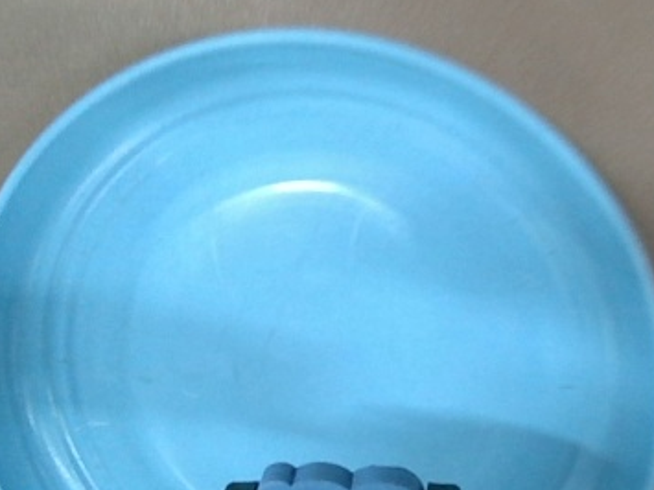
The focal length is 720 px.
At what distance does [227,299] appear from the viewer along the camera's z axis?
21.7 cm

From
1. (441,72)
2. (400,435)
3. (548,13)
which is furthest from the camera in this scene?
(400,435)

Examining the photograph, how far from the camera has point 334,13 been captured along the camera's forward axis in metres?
0.203

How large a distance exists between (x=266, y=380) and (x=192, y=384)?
0.024 meters

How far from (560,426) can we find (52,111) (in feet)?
0.582

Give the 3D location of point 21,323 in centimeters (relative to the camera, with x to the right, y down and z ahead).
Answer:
(-9.1, 2.4, 21.9)

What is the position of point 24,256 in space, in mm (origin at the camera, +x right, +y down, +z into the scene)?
(-87, 4, 213)

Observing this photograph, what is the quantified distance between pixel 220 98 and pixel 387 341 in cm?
8.4

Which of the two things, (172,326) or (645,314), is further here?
(172,326)

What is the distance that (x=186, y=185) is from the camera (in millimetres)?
212

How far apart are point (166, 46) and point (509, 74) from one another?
3.86 inches

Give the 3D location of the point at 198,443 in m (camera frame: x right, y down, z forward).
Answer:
(-0.041, 0.063, 0.227)

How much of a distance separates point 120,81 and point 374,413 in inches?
4.62

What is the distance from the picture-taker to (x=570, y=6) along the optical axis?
0.191 meters

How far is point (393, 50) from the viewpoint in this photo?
0.173 meters

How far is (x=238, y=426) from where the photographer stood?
224mm

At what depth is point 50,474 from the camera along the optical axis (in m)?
0.226

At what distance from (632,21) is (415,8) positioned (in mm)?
59

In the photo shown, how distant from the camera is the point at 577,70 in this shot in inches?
7.62

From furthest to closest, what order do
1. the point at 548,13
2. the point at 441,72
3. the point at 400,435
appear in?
the point at 400,435
the point at 548,13
the point at 441,72

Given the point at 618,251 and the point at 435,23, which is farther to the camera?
the point at 435,23

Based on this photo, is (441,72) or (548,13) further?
(548,13)

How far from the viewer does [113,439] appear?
0.230 meters
